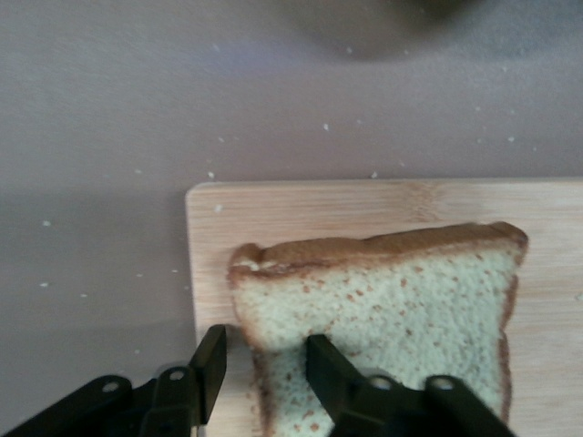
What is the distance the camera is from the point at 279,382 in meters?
0.144

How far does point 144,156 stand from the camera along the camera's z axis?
6.08 inches

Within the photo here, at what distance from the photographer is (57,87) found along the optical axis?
0.478 ft

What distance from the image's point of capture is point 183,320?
0.566 ft

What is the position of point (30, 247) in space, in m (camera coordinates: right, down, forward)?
(-0.120, 0.012, 0.160)

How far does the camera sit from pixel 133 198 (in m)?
0.158

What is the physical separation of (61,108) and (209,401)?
13.4 centimetres

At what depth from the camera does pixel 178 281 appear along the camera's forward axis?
16.8cm

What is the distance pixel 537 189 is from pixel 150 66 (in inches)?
6.97

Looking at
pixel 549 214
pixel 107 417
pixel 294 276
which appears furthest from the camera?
pixel 549 214

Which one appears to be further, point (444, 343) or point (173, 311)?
point (173, 311)

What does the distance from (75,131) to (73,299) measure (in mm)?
79

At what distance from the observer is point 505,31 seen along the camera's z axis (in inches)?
5.98

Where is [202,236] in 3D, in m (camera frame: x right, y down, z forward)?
(-0.039, 0.007, 0.152)

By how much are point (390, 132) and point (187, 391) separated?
0.429 feet

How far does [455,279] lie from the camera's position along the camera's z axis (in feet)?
0.470

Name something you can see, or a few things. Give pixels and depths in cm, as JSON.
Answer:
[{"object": "wooden cutting board", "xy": [214, 264], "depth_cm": 15.5}]

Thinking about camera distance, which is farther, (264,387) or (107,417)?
(264,387)
